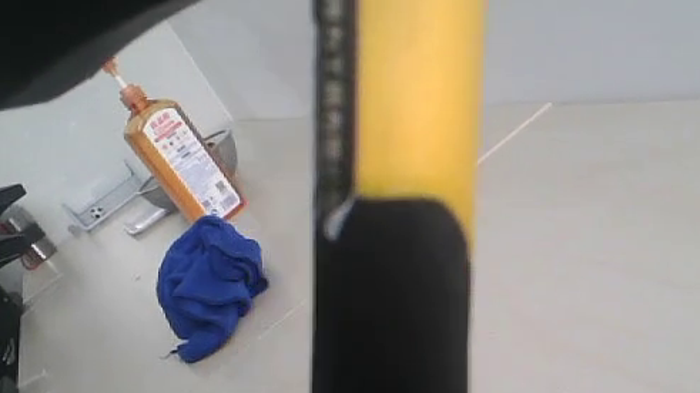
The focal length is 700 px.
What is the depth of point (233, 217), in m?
1.137
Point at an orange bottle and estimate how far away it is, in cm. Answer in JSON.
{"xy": [161, 134], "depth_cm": 108.3}
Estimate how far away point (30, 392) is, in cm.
95.7
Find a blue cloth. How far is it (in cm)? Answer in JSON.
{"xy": [211, 269], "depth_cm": 78.0}
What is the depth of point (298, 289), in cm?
74.7
